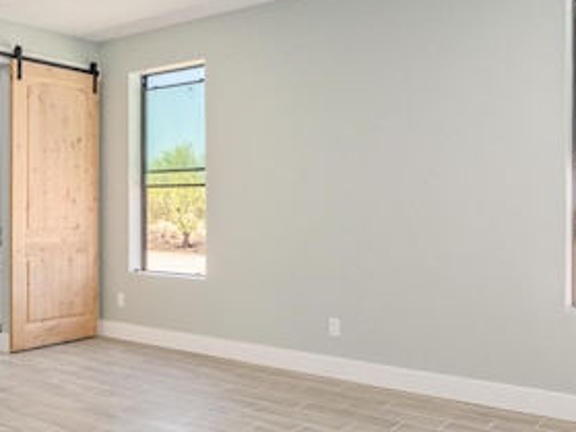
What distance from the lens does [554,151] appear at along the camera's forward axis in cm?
401

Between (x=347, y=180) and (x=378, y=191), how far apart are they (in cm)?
26

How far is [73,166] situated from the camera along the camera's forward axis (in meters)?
5.87

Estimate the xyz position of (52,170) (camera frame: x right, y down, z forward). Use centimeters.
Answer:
(-211, -41, 568)

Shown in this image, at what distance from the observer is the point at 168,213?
594 centimetres

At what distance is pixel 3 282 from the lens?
5.56 m

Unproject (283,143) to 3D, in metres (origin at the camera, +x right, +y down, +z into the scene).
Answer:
(-0.05, -0.56, 5.08)

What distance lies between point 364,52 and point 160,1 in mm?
1639

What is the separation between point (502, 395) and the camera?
4176mm

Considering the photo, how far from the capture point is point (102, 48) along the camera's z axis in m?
6.18

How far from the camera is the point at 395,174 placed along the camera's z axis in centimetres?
457

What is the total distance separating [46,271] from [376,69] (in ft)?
10.8

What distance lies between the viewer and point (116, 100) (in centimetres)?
605

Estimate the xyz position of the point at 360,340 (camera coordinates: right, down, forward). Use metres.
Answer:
(0.49, 0.87, 4.73)

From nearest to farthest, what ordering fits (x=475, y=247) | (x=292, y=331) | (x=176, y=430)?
(x=176, y=430), (x=475, y=247), (x=292, y=331)

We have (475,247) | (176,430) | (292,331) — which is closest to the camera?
(176,430)

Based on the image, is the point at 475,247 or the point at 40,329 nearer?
the point at 475,247

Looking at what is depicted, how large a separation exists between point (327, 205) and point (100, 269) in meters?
2.52

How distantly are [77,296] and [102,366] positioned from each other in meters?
1.15

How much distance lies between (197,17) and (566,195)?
3.21m

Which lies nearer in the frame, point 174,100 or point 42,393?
point 42,393

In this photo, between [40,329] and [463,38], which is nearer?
[463,38]

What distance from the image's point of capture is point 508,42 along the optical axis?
4.13m
